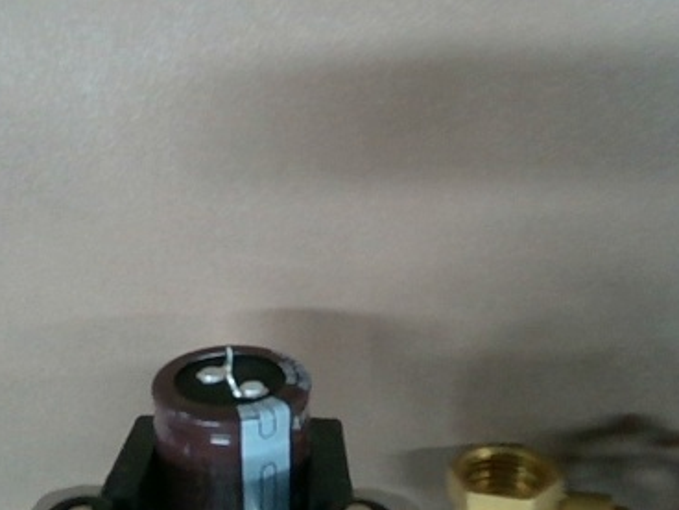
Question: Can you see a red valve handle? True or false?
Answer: false

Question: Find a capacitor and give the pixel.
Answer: column 233, row 483

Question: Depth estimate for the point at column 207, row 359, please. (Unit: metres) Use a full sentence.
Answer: The estimated depth of the point at column 207, row 359 from the camera is 0.148 meters.

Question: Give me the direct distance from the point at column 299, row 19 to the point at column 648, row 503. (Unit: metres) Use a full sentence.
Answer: Taking depth into account, the point at column 299, row 19 and the point at column 648, row 503 are 0.150 meters apart.

